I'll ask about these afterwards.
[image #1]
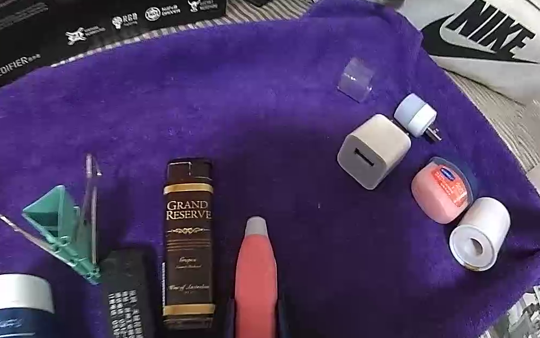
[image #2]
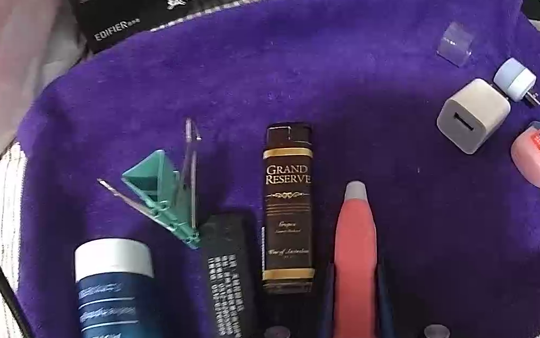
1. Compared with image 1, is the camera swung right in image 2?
No
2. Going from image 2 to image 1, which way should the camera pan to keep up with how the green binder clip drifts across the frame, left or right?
Left
